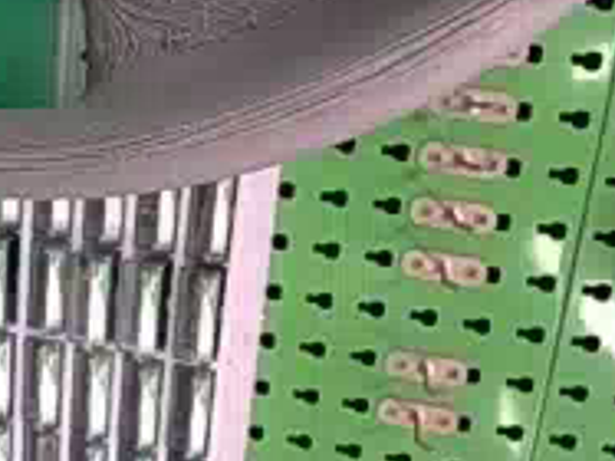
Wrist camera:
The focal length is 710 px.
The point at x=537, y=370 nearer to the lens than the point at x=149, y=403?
No
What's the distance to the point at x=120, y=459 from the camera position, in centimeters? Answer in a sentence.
From the lens, the point at x=120, y=459 is about 53.7 centimetres away.
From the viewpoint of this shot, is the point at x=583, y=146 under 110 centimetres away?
Yes
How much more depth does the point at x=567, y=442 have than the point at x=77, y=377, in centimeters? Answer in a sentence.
Along the depth axis, the point at x=567, y=442 lies beyond the point at x=77, y=377 by 10.6 centimetres.
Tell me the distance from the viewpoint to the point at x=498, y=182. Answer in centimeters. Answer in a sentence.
The distance between the lens and the point at x=498, y=182 is 60.0 centimetres.
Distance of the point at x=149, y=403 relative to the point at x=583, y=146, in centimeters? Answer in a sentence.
The estimated distance from the point at x=149, y=403 to the point at x=583, y=146 is 40.1 centimetres.
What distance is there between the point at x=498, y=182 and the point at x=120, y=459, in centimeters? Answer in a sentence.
The actual distance between the point at x=498, y=182 and the point at x=120, y=459 is close to 37.7 centimetres.
